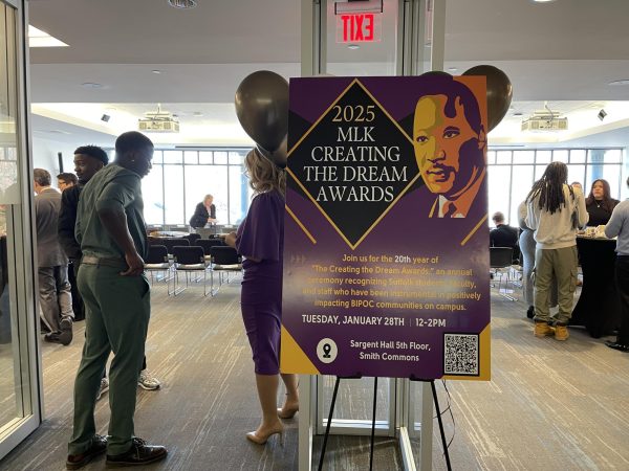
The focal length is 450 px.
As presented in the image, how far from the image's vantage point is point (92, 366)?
7.15ft

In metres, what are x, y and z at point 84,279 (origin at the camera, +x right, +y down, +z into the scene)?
(-1.08, 0.21, 2.10)

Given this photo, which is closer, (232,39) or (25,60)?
(25,60)

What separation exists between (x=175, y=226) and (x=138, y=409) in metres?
10.0

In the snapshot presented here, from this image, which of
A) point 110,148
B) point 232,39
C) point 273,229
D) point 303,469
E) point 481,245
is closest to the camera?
point 481,245

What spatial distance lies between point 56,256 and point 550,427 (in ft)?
13.9

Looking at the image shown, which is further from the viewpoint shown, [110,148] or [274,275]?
[110,148]

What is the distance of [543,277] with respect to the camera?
14.3 feet

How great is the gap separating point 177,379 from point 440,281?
103 inches

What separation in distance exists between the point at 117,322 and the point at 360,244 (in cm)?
131

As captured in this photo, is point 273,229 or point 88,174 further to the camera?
point 88,174

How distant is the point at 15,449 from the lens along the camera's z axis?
236 cm

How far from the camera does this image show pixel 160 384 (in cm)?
323

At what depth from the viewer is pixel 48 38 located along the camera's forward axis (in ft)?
12.3

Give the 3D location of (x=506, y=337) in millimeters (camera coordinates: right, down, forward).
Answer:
(1928, 1025, 4465)

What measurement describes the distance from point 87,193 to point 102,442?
1.30 m

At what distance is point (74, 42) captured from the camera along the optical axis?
3.72 metres

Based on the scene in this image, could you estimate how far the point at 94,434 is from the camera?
7.54ft

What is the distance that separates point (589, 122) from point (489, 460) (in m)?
10.3

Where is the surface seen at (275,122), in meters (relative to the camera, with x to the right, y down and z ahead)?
(-0.16, -0.45, 1.76)

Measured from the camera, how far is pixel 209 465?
2230mm

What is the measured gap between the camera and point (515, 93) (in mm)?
6203

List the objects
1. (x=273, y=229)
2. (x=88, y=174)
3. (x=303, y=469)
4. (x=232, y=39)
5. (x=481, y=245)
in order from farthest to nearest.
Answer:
(x=232, y=39) → (x=88, y=174) → (x=273, y=229) → (x=303, y=469) → (x=481, y=245)
